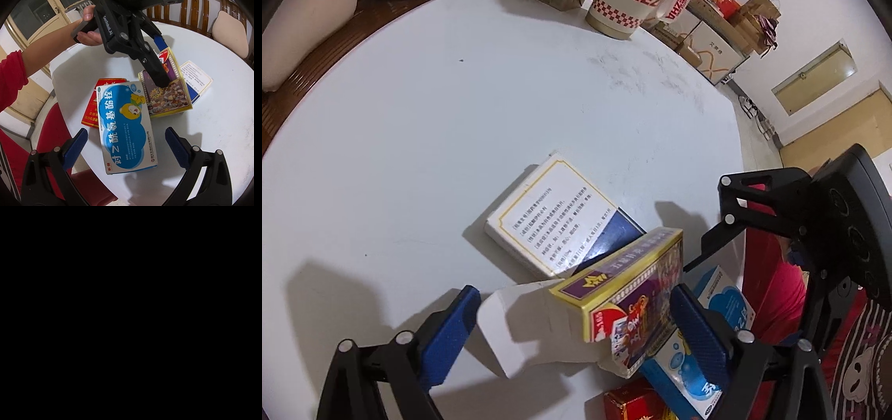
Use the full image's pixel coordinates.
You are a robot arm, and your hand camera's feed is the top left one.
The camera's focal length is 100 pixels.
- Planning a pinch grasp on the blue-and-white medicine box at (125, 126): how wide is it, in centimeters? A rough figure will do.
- Around 6 centimeters across.
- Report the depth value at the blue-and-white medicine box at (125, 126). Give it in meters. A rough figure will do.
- Estimated at 0.10 meters.
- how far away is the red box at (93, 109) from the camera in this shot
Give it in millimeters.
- It's roughly 147 millimeters from the lens.
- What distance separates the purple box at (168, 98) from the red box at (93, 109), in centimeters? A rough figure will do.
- It comes to 11 centimeters.
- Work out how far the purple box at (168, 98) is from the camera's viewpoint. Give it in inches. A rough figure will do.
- 4 inches from the camera.
